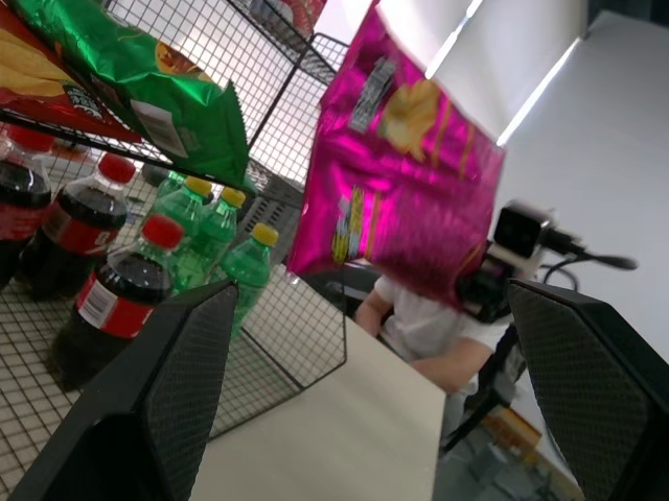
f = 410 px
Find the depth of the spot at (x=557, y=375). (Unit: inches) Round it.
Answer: 3 in
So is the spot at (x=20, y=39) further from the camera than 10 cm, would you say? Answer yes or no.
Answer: yes
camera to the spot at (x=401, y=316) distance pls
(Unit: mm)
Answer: 1257 mm
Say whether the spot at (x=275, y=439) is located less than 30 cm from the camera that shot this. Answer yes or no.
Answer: no
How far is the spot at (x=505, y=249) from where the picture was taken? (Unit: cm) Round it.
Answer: 34 cm
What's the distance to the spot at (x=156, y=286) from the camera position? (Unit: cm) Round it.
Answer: 31 cm
